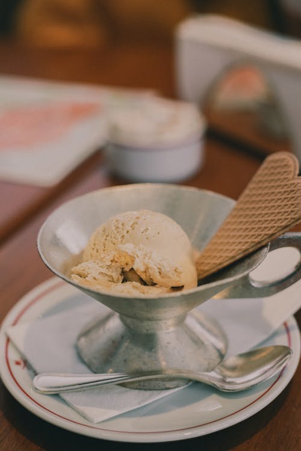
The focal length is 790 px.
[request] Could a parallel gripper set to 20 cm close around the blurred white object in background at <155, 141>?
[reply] Yes
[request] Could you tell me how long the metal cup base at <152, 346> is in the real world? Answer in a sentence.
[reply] The longest measurement of the metal cup base at <152, 346> is around 7.9 cm.
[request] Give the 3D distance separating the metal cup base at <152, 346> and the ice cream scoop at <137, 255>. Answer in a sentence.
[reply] In the real scene, the metal cup base at <152, 346> and the ice cream scoop at <137, 255> are separated by 4.9 cm, point to point.
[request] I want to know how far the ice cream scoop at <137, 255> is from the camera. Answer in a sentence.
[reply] The z-distance from the camera to the ice cream scoop at <137, 255> is 40.9 cm.
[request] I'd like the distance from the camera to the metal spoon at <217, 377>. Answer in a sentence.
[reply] From the lens, the metal spoon at <217, 377> is about 40.4 cm away.
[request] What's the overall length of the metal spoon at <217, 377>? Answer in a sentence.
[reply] From one end to the other, the metal spoon at <217, 377> is roughly 13.0 cm.
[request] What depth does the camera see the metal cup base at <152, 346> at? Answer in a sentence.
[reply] Looking through the camera, the metal cup base at <152, 346> is about 41.7 cm away.
